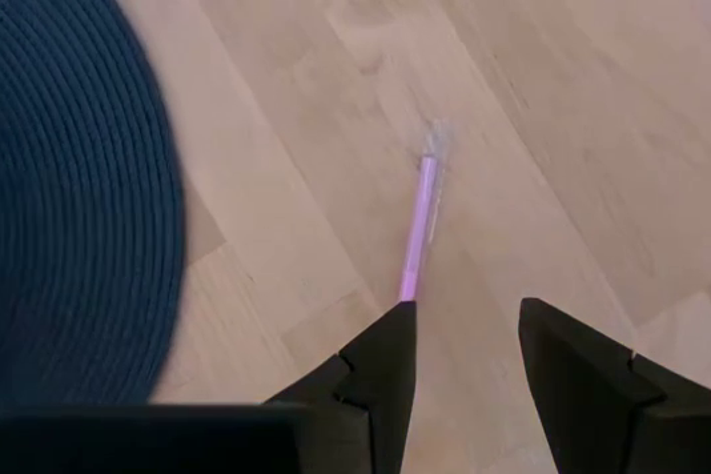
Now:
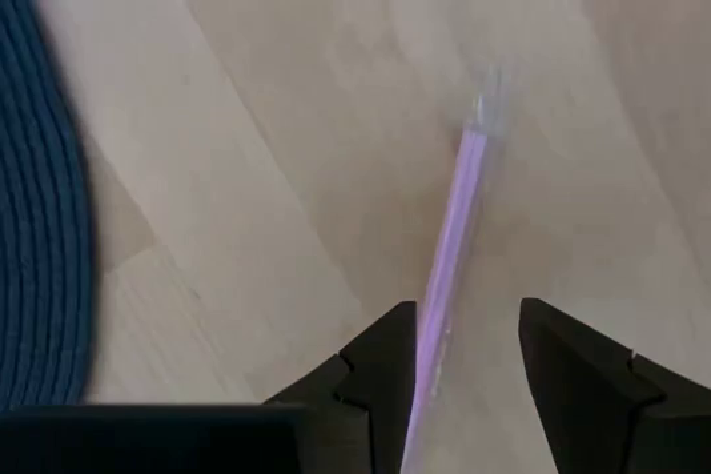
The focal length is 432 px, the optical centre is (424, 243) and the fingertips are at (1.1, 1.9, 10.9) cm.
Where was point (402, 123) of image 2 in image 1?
[385, 157]
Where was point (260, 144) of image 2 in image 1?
[296, 176]
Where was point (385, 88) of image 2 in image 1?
[374, 135]
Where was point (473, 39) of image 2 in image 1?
[425, 103]
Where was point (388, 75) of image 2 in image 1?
[375, 127]
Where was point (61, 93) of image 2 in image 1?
[172, 149]
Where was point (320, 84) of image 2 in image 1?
[333, 135]
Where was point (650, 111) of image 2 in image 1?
[537, 140]
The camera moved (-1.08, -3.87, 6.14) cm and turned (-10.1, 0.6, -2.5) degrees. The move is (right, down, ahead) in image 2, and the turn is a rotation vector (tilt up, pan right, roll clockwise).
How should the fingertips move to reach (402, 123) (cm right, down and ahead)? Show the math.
Same point in image 1: (385, 157)
Lens distortion: small
With the camera's turn undone = (385, 157) rotated by (10.1, -0.6, 2.5) degrees = (384, 72)
Disparity in y = 72 − 123 = -51 px
Pixels from centre = 72 − 243 = -171 px
Depth = (focal length × move down − pixels from centre × move ahead) ÷ disparity = (432 × (-3.87) − (-171) × 6.14) ÷ (-51) = (-1671.84 − (-1049.94)) ÷ (-51) = -621.9 ÷ (-51) = 12.2 cm
Right of the camera = (x − centre x) × depth ÷ focal length = (402 − 424) × 12.2 ÷ 432 = -0.6 cm
Down from the camera = (y − centre y) × depth ÷ focal length = (123 − 243) × 12.2 ÷ 432 = -3.4 cm
Offset = (right, down, depth) − fingertips = (-0.6, -3.4, 12.2) − (1.1, 1.9, 10.9) = (-1.7, -5.3, 1.3) cm
Between the fingers? no
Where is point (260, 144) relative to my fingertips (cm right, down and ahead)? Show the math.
Same point in image 1: (296, 176)
Lens distortion: small
With the camera's turn undone = (296, 176) rotated by (10.1, -0.6, 2.5) degrees = (290, 89)
Disparity in y = 89 − 144 = -55 px
Pixels from centre = 89 − 243 = -154 px
Depth = (focal length × move down − pixels from centre × move ahead) ÷ disparity = (432 × (-3.87) − (-154) × 6.14) ÷ (-55) = (-1671.84 − (-945.56)) ÷ (-55) = -726.28 ÷ (-55) = 13.2 cm
Right of the camera = (x − centre x) × depth ÷ focal length = (260 − 424) × 13.2 ÷ 432 = -5.0 cm
Down from the camera = (y − centre y) × depth ÷ focal length = (144 − 243) × 13.2 ÷ 432 = -3.0 cm
Offset = (right, down, depth) − fingertips = (-5.0, -3.0, 13.2) − (1.1, 1.9, 10.9) = (-6.1, -4.9, 2.3) cm
Between the fingers? no
